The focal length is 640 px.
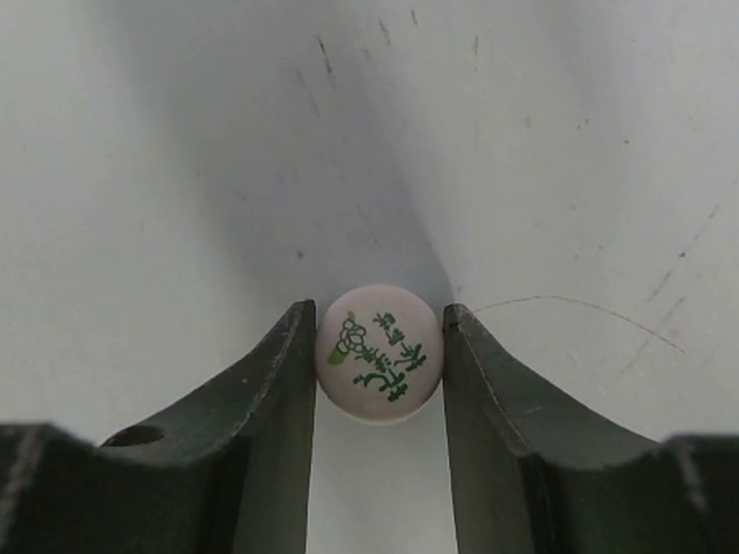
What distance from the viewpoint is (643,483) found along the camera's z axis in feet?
0.138

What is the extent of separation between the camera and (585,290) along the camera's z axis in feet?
0.482

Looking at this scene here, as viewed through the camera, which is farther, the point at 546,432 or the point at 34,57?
the point at 34,57

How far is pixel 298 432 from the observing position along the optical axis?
0.414 feet

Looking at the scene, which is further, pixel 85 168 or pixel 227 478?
pixel 85 168

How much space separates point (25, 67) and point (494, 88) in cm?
10.8

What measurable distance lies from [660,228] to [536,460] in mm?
94

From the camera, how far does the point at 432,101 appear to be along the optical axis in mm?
141

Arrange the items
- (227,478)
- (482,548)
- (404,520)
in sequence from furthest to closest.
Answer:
(404,520) → (482,548) → (227,478)

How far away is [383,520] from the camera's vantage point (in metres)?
0.164

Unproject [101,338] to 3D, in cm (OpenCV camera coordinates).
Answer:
(-6.6, 1.5, 16.0)

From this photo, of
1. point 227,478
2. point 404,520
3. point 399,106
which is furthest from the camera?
point 404,520

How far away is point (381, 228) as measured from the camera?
0.148m

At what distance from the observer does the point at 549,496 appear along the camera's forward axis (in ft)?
0.205

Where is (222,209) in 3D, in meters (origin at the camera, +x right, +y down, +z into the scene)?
(-0.035, -0.016, 0.150)

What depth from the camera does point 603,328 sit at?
148mm

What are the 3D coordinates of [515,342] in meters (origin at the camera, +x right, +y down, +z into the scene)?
(0.035, 0.016, 0.151)

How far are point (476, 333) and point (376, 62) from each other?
6.3 centimetres

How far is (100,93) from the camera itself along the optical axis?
14.7 cm

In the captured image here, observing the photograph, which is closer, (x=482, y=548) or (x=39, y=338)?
(x=482, y=548)

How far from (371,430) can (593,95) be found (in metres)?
0.094

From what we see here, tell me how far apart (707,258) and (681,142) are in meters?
0.027
